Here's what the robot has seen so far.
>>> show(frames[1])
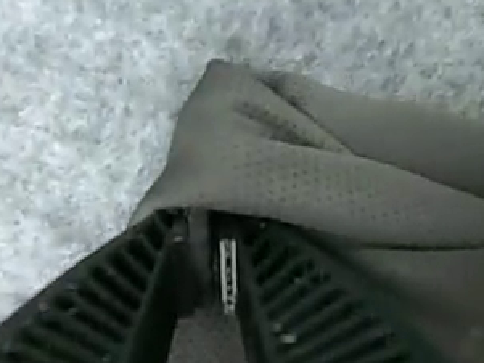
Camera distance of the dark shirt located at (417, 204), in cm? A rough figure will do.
About 13 centimeters from the camera.

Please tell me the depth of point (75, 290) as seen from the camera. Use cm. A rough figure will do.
Approximately 10 centimeters.

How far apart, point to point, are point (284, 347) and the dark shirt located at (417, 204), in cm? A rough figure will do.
Roughly 4 centimeters in a straight line.

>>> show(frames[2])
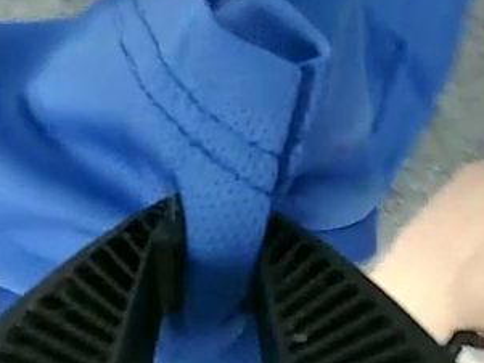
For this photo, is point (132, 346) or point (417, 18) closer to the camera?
Point (132, 346) is closest.

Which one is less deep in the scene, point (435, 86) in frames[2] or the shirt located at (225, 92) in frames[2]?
The closer one is the shirt located at (225, 92) in frames[2].

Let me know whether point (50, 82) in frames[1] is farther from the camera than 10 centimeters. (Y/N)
Y

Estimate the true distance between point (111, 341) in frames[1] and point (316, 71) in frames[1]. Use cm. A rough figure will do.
I get 8 centimeters.

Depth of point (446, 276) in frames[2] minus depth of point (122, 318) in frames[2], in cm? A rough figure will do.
About 17 centimeters.

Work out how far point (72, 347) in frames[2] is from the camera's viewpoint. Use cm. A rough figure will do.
About 10 centimeters.

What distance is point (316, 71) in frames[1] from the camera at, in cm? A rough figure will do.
Somewhere near 15 centimeters.

